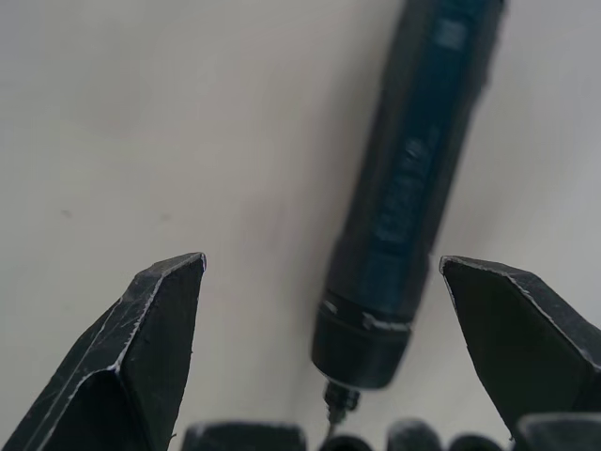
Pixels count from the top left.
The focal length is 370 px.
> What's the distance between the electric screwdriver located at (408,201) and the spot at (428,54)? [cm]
4.9 centimeters
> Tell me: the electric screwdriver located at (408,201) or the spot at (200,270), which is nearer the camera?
the spot at (200,270)
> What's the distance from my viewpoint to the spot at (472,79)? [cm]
12.5 centimeters
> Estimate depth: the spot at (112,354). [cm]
5.9 centimeters
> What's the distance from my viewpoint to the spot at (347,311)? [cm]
13.2 centimeters
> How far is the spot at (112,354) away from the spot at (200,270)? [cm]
4.1 centimeters
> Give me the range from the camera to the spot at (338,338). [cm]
13.4 centimeters
